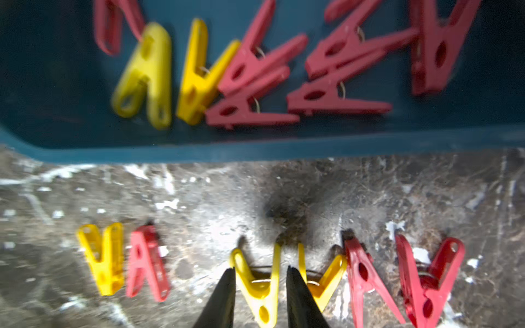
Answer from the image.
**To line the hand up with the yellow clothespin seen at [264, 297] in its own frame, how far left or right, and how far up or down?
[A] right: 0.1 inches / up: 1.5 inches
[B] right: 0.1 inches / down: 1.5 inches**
B

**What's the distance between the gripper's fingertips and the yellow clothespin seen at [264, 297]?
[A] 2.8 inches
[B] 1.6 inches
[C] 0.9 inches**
B

